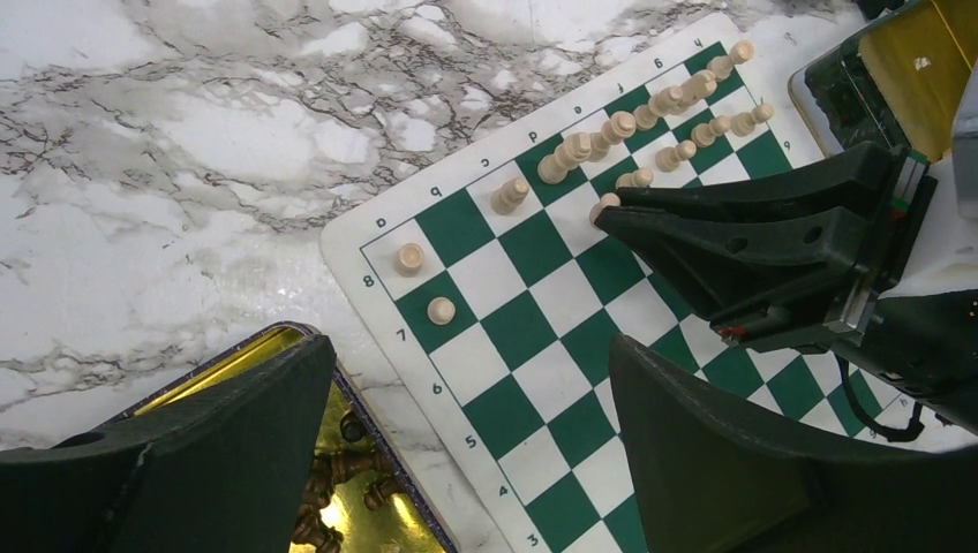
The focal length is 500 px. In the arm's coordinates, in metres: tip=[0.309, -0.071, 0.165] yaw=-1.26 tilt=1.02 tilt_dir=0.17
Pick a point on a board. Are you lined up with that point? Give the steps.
Board: pixel (548, 287)
Going straight down, the gripper lands at: (422, 348)
Gap right in the picture ≈ 0.077 m
Gap up in the picture ≈ 0.038 m
Picture right, in the arm's axes = (cos(yaw), sin(yaw)) = (cos(-1.26), sin(-1.26)) = (0.306, -0.952)
Picture up, in the arm's axes = (-sin(yaw), cos(yaw)) = (0.952, 0.306)
Move = gap right × picture right + gap up × picture up = 0.077 × (0.306, -0.952) + 0.038 × (0.952, 0.306) = (0.060, -0.062) m
New position = tip + move = (0.309, -0.071) + (0.060, -0.062) = (0.369, -0.133) m
Length of the move = √(0.060² + (-0.062)²) = 0.086 m
Lined up (within 0.02 m)? 0.086 ≥ 0.02, so no
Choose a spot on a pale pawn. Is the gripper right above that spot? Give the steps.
Pale pawn: pixel (674, 154)
Going straight down, the gripper lands at: (422, 348)
Gap right in the picture ≈ 0.161 m
Gap up in the picture ≈ 0.127 m
Picture right, in the arm's axes = (cos(yaw), sin(yaw)) = (cos(-1.26), sin(-1.26)) = (0.306, -0.952)
Picture up, in the arm's axes = (-sin(yaw), cos(yaw)) = (0.952, 0.306)
Move = gap right × picture right + gap up × picture up = 0.161 × (0.306, -0.952) + 0.127 × (0.952, 0.306) = (0.170, -0.114) m
New position = tip + move = (0.309, -0.071) + (0.170, -0.114) = (0.479, -0.185) m
Length of the move = √(0.170² + (-0.114)²) = 0.205 m
Lined up (within 0.02 m)? 0.205 ≥ 0.02, so no
